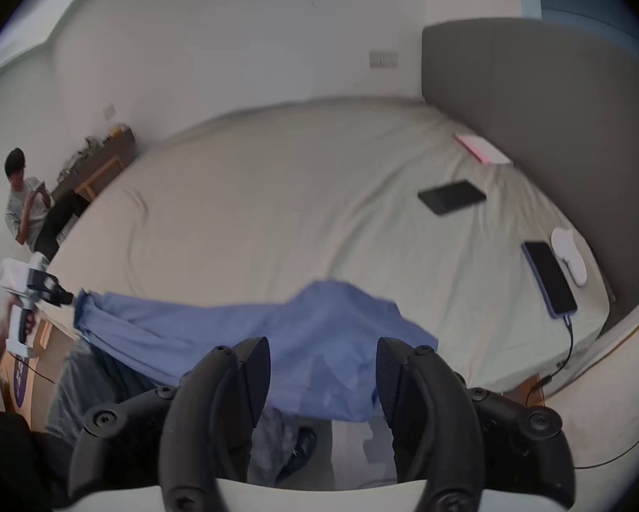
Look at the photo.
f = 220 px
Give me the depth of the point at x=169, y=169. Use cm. Approx. 75 cm
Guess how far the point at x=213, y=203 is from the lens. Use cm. Approx. 49 cm
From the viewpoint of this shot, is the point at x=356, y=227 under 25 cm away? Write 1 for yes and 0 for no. 0
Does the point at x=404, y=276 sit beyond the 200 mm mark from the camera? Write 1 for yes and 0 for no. 1
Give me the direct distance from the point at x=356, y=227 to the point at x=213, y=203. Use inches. Approx. 14 in
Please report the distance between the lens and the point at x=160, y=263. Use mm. Approx. 382 mm
